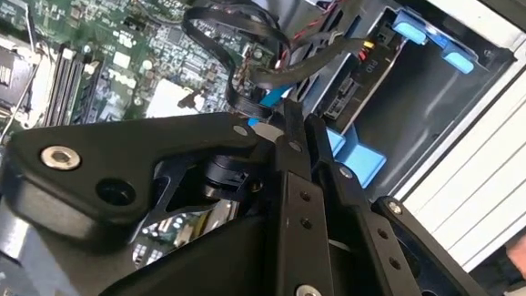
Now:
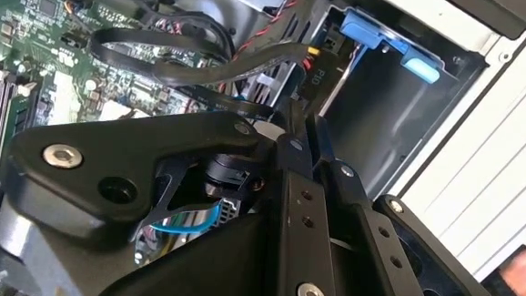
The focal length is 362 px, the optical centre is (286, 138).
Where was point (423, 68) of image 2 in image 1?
[460, 61]
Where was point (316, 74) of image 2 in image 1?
[370, 63]
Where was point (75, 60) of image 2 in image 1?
[133, 42]
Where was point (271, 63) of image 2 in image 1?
[336, 57]
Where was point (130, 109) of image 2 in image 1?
[181, 87]
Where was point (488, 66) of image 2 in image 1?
[516, 60]
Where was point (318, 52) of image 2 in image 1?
[372, 45]
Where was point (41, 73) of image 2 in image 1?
[102, 53]
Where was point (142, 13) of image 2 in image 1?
out of view
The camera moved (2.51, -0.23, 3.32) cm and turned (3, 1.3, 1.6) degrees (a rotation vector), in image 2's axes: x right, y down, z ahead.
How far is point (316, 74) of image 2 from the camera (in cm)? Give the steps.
In image 1: (370, 63)
Lens distortion: small
With the camera's turn undone = (370, 63) rotated by (-3, -1.3, -1.6) degrees = (359, 81)
Parallax in x = 359 - 316 = 43 px
Pixels from centre = 359 - 286 = 73 px
Depth = (focal length · move right - pixels from centre · move ahead) / parallax = (362 · 2.51 - 73 · 3.32) / 43 = (908.62 - 242.36) / 43 = 666.26 / 43 = 15.5 cm
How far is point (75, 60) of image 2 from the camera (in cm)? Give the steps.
In image 1: (133, 42)
Lens distortion: small
With the camera's turn undone = (133, 42) rotated by (-3, -1.3, -1.6) degrees = (123, 66)
Parallax in x = 123 - 75 = 48 px
Pixels from centre = 123 - 286 = -163 px
Depth = (focal length · move right - pixels from centre · move ahead) / parallax = (362 · 2.51 - (-163) · 3.32) / 48 = (908.62 - (-541.16)) / 48 = 1449.78 / 48 = 30.2 cm
